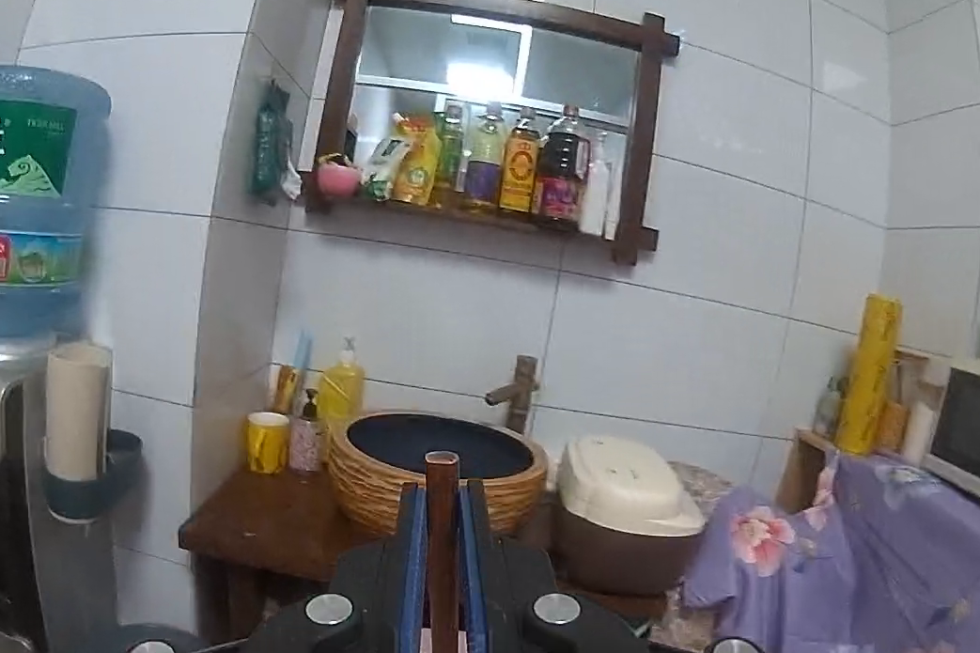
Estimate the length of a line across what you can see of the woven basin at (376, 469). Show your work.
Actual span ≈ 35.9 cm
Edges: (330, 475), (546, 468)
Span in pixels = √((546 - 330)² + (475 - 468)²) = 216 px
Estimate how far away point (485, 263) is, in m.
1.21
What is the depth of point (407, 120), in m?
1.11
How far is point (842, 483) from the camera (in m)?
1.02
